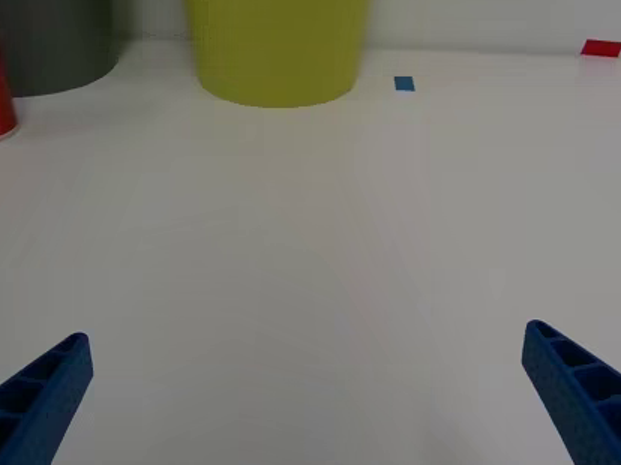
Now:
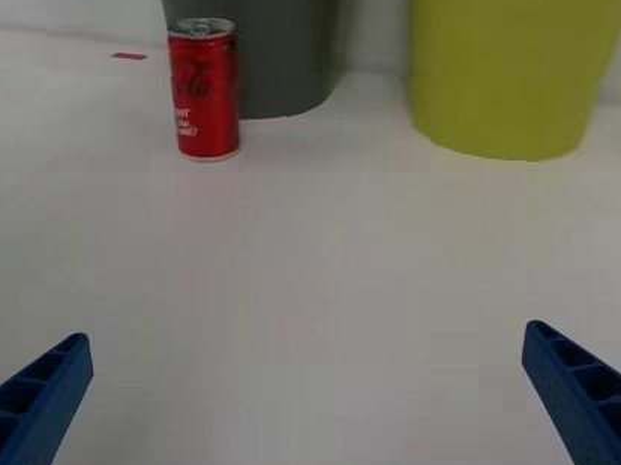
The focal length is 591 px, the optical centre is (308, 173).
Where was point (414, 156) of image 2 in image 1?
[202, 114]
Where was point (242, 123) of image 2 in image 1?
[17, 101]
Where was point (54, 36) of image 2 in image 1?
out of view
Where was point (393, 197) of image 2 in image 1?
[181, 155]
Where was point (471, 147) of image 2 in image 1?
[256, 100]
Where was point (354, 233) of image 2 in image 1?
[142, 194]
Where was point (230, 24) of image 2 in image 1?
out of view
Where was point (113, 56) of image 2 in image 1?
out of view
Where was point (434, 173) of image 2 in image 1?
[221, 128]
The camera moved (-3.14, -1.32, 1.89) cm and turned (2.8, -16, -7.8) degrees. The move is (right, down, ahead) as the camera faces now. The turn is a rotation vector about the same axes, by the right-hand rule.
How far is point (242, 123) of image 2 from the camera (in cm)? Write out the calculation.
In image 1: (17, 101)
Lens distortion: small
Corrected for the turn = (17, 101) rotated by (-2.8, 16, 7.8) degrees = (211, 111)
Shift in x = 211 - 242 = -31 px
Pixels from centre = 211 - 308 = -97 px
Depth = (focal length * move right - pixels from centre * move ahead) / shift = (591 * (-3.14) - (-97) * 1.89) / (-31) = (-1855.74 - (-183.33)) / (-31) = -1672.41 / (-31) = 53.9 cm
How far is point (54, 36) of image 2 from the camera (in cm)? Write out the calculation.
In image 1: out of view, so can't triangulate
Depth by eye: about 79.3 cm
